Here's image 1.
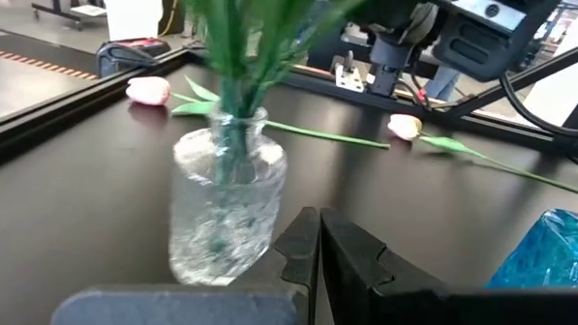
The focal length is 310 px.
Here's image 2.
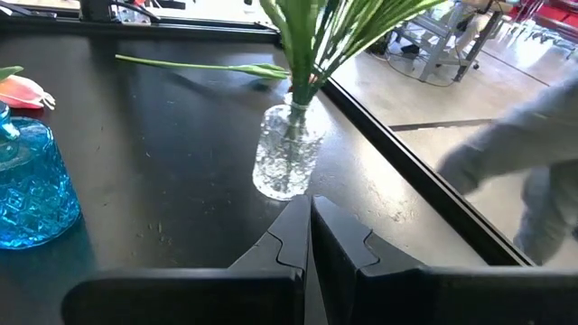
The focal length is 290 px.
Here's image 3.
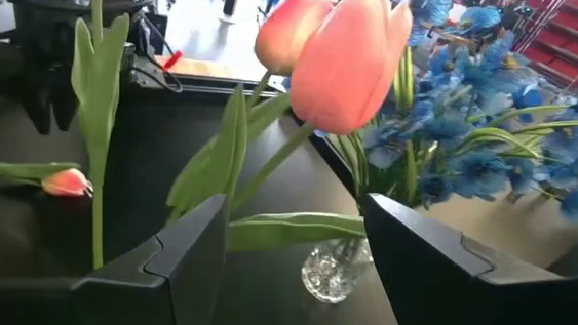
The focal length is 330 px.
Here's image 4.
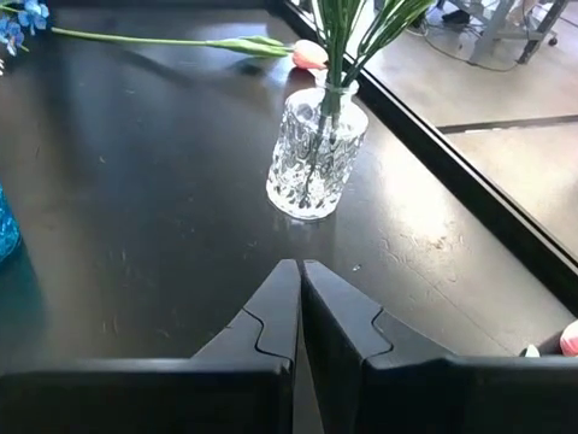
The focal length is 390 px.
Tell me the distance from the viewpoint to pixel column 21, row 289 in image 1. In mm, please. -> 170
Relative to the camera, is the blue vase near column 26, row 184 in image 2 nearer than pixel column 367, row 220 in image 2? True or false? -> true
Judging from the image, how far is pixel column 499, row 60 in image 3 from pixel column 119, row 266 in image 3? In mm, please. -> 216
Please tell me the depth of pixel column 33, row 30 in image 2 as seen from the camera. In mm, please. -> 487
